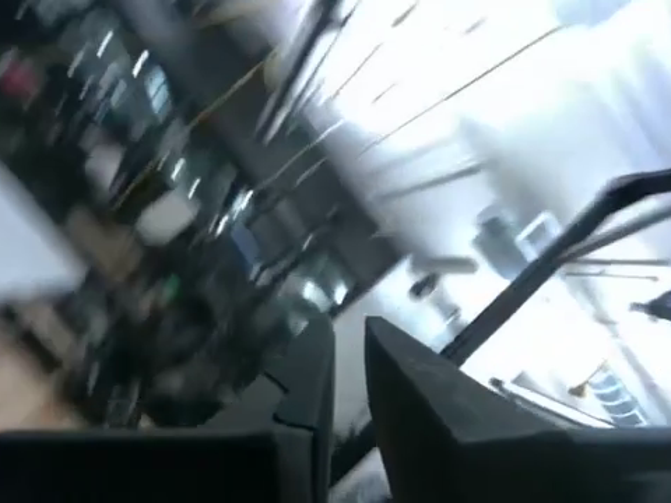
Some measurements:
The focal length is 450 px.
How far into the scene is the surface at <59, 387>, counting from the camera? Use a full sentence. Seen from the camera, the surface at <59, 387> lies at a depth of 2.1 feet.
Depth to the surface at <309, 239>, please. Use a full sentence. The surface at <309, 239> has a depth from the camera of 11.8 feet.
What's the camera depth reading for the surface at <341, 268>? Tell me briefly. The camera depth at the surface at <341, 268> is 11.9 feet.
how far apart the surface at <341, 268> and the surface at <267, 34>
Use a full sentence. The segment joining the surface at <341, 268> and the surface at <267, 34> has a length of 6.3 feet.
